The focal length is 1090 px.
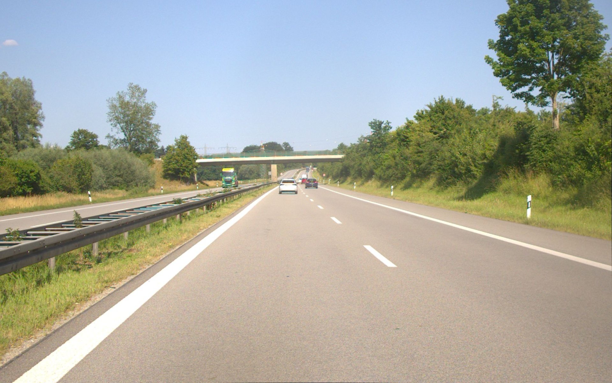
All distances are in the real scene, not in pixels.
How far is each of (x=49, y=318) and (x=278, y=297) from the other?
3.43m

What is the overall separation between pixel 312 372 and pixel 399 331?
2431 mm

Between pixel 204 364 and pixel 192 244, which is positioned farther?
pixel 192 244

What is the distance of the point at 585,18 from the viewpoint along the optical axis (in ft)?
175

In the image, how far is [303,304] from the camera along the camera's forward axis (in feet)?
43.1

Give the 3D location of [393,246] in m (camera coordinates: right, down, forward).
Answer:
(1.94, 1.27, 23.77)

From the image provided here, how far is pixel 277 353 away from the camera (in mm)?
9427

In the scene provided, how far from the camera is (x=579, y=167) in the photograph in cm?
4822

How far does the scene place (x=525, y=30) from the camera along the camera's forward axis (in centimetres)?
5400

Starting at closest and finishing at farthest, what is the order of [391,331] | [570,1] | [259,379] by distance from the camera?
[259,379], [391,331], [570,1]

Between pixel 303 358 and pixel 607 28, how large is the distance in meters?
47.8

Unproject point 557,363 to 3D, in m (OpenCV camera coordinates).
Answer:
(2.09, 1.43, 8.99)

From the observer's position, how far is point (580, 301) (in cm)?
1344

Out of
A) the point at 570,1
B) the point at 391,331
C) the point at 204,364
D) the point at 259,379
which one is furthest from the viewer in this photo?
the point at 570,1

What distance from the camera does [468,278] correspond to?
16579mm

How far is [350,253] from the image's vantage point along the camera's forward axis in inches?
843

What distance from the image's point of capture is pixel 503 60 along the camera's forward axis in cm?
5526

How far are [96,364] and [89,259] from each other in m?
10.5

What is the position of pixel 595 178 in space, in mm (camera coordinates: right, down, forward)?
(12240, -373, 45918)

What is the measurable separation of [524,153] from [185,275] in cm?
4538

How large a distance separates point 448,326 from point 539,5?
4463cm

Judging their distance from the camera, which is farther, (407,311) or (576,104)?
(576,104)

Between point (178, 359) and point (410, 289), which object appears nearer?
point (178, 359)
